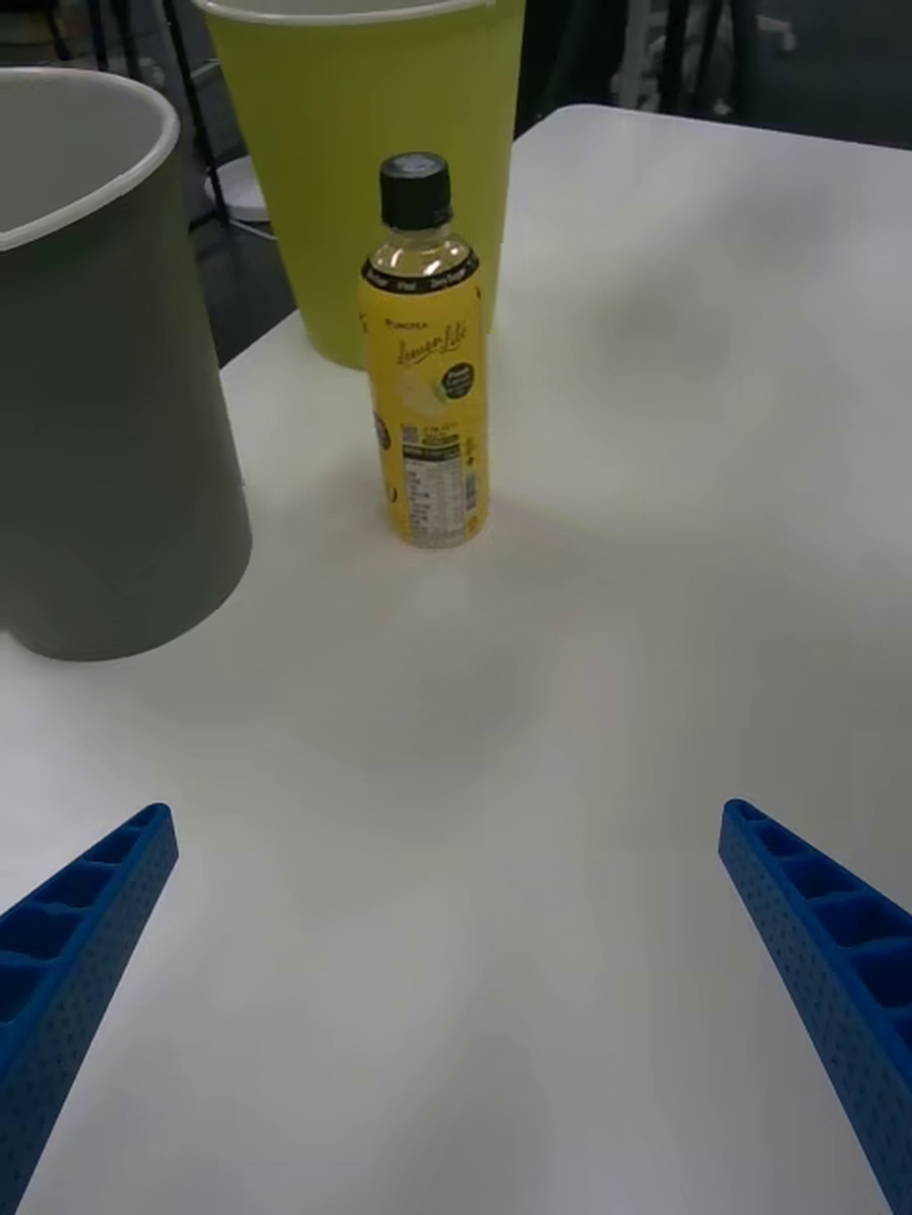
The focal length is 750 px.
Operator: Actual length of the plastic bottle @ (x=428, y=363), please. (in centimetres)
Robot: I'd put the plastic bottle @ (x=428, y=363) at 20.5 centimetres.
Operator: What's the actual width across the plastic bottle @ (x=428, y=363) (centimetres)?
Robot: About 5.7 centimetres, judging by the image.
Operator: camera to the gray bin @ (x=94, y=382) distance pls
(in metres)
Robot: It's roughly 0.293 metres from the lens.
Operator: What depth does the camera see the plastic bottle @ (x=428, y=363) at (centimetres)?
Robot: Maybe 35.2 centimetres.
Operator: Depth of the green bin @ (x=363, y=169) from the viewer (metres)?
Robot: It's roughly 0.448 metres from the lens.
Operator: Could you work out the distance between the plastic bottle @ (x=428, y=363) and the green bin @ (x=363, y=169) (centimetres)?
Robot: roughly 18.3 centimetres
